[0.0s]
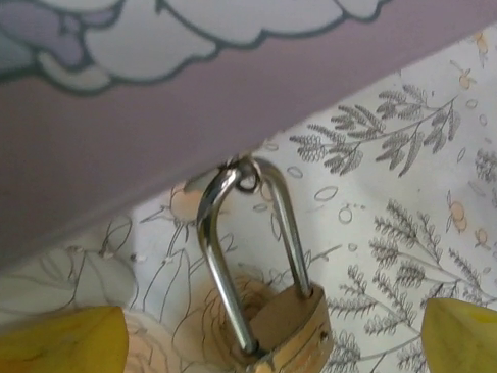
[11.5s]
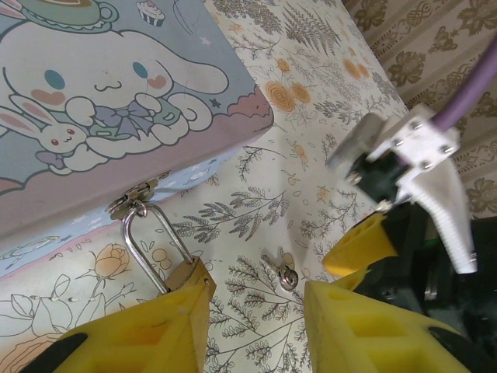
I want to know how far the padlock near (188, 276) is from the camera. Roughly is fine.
approx. 0.16 meters
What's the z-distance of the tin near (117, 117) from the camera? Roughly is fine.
approx. 0.11 meters
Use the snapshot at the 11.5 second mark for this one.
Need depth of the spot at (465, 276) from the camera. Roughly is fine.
approx. 0.14 meters
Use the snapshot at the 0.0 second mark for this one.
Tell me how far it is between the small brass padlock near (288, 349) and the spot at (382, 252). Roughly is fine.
approx. 0.07 meters
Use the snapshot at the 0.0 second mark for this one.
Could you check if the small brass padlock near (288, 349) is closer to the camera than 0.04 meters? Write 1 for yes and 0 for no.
0
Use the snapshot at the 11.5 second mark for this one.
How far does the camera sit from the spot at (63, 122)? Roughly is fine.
approx. 0.10 meters
